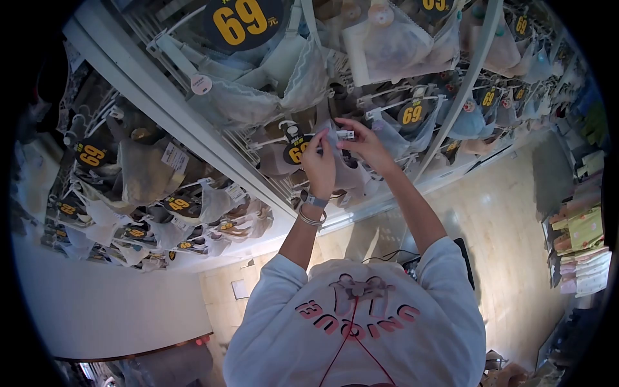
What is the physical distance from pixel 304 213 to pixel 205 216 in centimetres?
34.0

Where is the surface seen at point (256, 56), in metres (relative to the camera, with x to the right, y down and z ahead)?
(-0.112, -0.283, 0.303)

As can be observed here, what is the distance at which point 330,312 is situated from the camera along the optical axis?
28.7 cm

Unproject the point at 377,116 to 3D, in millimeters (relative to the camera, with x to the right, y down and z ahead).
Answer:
(154, -203, 431)

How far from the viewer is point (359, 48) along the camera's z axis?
0.863ft

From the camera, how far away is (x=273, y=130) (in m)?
0.502

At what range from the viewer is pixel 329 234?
1.505 meters

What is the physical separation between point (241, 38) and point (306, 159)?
0.860 ft

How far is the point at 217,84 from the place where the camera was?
23.9cm

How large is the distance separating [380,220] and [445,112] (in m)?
1.025

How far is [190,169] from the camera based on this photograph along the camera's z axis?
1.288m

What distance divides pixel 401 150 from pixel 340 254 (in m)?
1.112

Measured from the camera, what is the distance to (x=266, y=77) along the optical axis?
31.3 centimetres

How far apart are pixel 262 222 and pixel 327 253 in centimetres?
76.2

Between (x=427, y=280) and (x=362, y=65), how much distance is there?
1.374ft

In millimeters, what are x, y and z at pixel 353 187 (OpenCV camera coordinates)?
(110, -36, 535)

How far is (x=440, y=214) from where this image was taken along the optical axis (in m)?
1.403

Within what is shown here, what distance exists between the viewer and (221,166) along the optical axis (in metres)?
0.410
